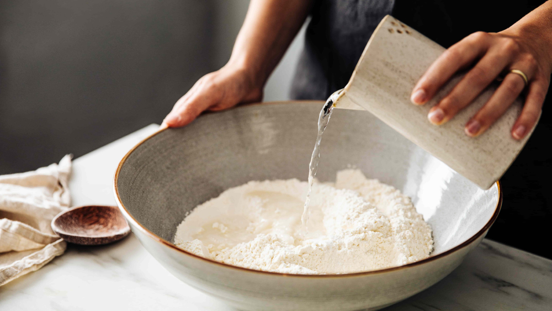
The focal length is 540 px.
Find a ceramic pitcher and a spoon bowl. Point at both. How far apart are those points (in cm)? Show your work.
Ceramic pitcher: at (412, 121), depth ≈ 44.9 cm
Spoon bowl: at (91, 225), depth ≈ 59.3 cm
Gap in the image plane ≈ 33.1 cm
Depth gap = 59.3 − 44.9 = 14.4 cm
Distance = √(gap in the image plane² + depth gap²) = √(33.1² + 14.4²) = 36.1 cm
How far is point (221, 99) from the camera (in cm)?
67.7
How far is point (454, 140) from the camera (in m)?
0.445
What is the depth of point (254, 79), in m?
0.745
